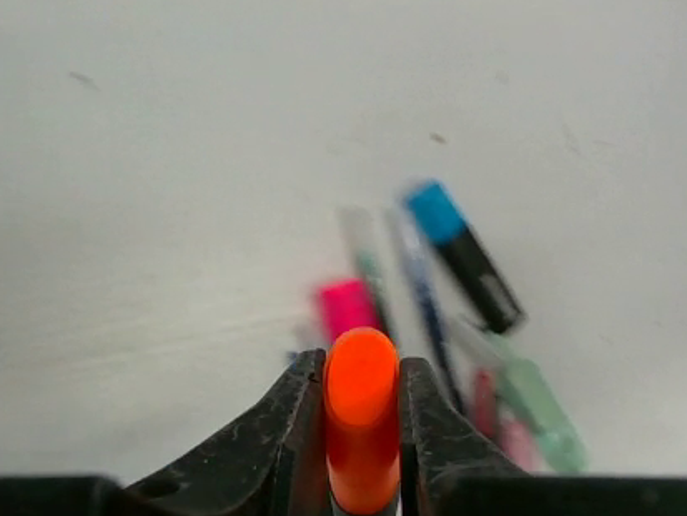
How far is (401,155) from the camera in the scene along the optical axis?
0.406 meters

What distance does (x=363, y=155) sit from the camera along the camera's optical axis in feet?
1.299

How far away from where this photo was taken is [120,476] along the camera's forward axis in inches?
12.32

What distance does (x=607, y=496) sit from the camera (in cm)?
3.2

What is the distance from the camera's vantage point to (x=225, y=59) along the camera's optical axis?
37.4 cm

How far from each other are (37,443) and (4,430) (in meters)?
0.015

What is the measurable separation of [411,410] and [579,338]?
14.22 inches

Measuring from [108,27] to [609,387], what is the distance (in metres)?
0.378

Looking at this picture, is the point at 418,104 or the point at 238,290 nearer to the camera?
the point at 238,290

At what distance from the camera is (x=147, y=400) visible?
0.324 m

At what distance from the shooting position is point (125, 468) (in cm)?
31.4

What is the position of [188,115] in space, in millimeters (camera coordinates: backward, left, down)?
(-360, 82, -75)

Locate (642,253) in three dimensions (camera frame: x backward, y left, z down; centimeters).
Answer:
(-47.0, -22.2, -0.3)

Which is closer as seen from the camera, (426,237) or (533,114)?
(426,237)

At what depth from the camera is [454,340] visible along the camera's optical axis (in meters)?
0.394

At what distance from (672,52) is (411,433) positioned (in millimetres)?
538

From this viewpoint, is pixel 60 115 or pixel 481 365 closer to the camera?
pixel 60 115
